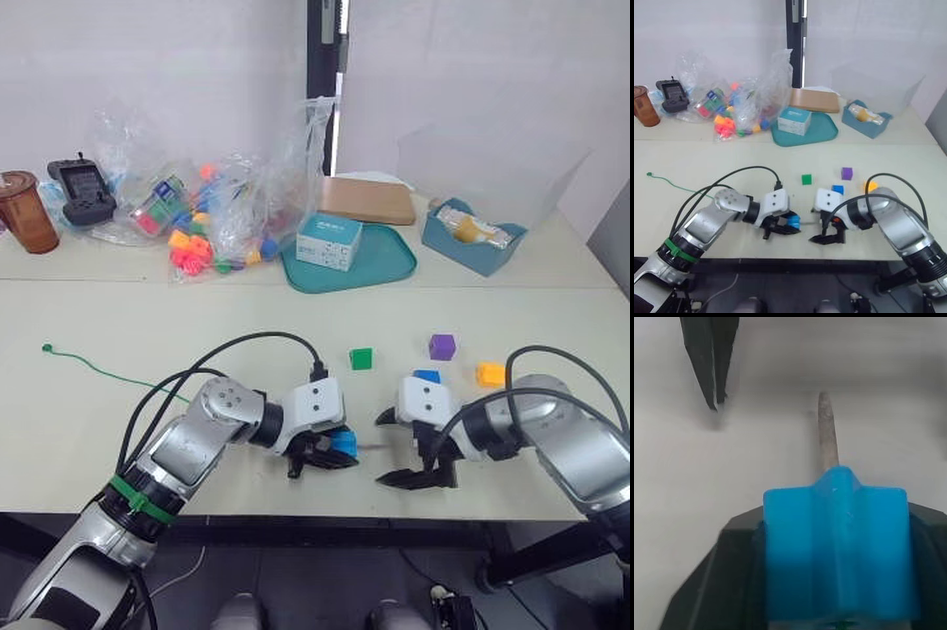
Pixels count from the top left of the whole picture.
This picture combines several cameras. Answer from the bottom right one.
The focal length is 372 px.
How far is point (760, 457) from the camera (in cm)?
11.4
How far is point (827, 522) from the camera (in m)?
0.076
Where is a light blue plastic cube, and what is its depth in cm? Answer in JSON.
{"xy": [837, 558], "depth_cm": 7.1}
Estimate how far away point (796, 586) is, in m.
0.076
